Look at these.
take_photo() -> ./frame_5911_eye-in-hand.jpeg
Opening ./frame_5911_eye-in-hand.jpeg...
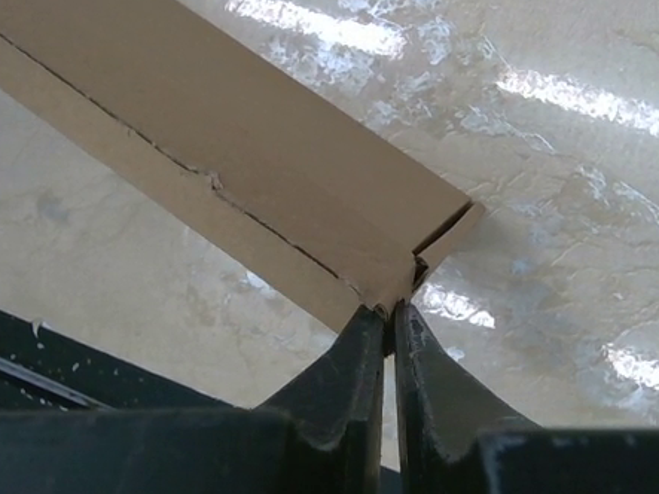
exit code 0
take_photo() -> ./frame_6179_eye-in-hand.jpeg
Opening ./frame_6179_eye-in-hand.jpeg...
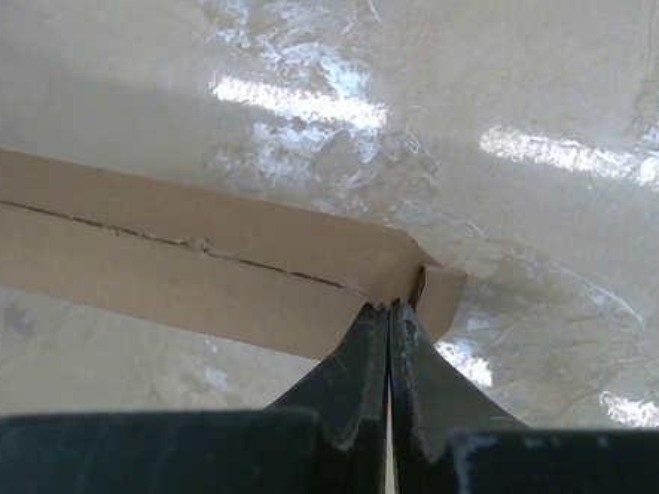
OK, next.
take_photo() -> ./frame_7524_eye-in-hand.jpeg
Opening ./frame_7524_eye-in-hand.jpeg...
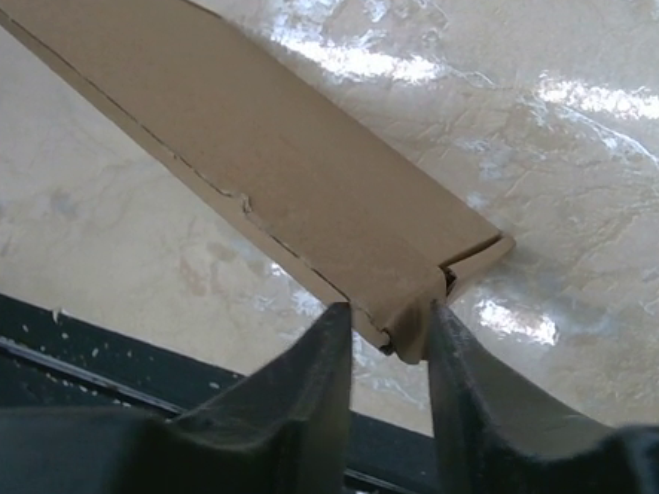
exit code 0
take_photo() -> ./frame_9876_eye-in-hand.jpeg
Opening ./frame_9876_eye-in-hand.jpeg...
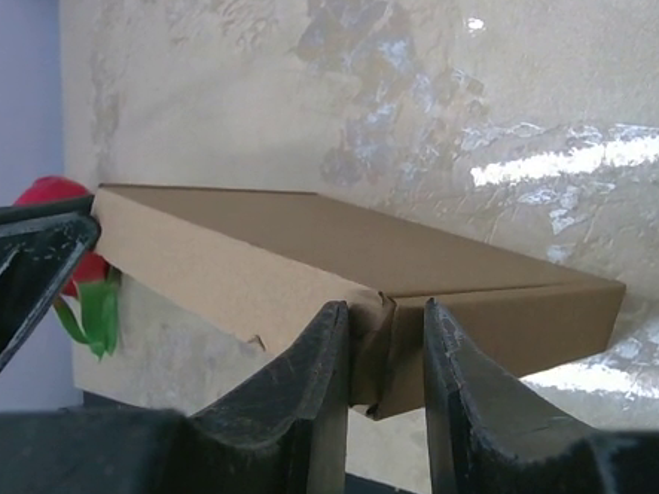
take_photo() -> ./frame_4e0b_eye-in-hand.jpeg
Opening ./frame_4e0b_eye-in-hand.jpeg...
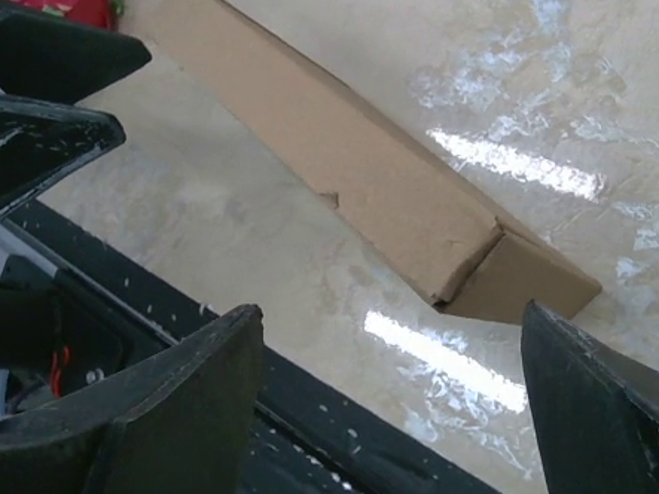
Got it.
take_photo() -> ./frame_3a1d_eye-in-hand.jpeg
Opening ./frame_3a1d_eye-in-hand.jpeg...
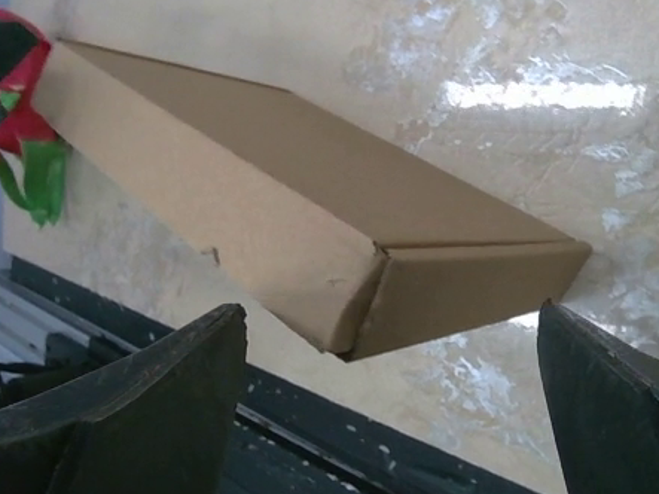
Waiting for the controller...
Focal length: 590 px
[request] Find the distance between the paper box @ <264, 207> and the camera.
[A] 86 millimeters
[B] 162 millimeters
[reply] B
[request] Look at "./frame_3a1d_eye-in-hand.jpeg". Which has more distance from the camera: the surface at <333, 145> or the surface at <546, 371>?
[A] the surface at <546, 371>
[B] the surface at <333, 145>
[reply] B
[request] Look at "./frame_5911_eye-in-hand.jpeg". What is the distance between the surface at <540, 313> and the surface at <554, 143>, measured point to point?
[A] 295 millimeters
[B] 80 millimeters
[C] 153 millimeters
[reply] B
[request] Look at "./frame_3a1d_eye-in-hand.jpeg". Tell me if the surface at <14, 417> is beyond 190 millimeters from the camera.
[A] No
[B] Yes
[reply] A
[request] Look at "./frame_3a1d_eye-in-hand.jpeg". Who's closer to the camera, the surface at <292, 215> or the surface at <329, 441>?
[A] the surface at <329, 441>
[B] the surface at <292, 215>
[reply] B
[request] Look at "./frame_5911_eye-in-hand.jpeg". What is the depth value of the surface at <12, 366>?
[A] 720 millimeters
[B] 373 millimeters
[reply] B
